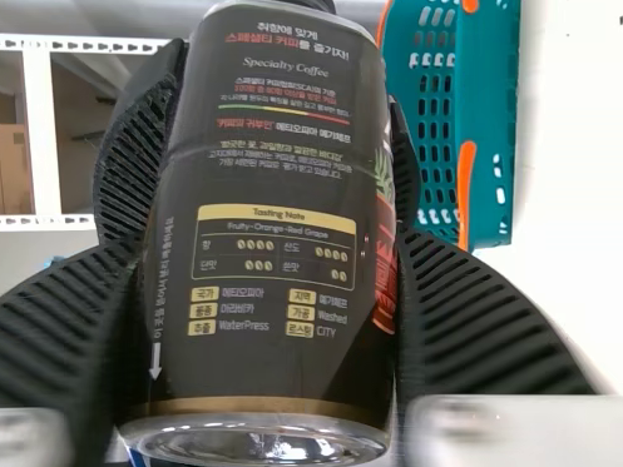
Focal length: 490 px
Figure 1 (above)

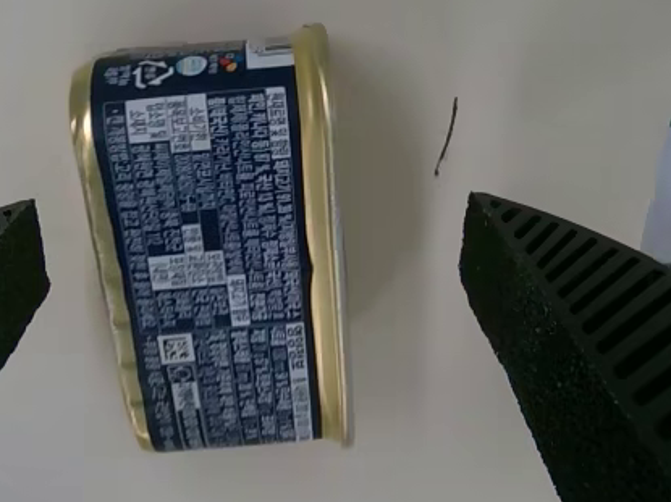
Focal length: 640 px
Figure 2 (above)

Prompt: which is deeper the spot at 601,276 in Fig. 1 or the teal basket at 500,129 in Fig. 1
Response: The teal basket at 500,129 in Fig. 1

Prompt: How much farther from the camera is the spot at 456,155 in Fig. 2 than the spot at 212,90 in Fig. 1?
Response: 7.7 cm

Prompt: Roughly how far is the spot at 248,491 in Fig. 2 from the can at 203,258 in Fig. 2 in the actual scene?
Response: 11.7 cm

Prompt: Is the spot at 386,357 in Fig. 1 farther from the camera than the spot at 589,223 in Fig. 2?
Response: No

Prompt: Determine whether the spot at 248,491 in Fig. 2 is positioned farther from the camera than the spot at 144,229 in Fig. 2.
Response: Yes

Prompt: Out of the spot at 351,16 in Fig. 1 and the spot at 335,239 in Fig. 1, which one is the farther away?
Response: The spot at 351,16 in Fig. 1

